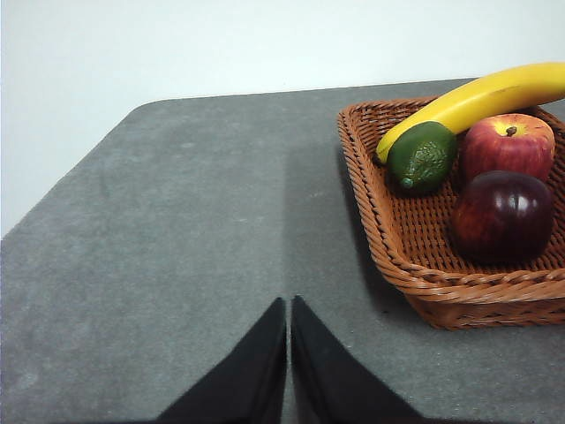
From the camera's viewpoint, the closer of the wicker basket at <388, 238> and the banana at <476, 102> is the wicker basket.
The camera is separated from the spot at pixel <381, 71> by 686 mm.
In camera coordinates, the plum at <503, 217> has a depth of 252 mm.
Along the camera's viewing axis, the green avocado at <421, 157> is 338 mm out.
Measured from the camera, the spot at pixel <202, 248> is 341 mm away.
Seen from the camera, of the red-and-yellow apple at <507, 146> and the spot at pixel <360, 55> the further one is the spot at pixel <360, 55>.
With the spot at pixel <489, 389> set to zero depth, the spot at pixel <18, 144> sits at 529 mm.
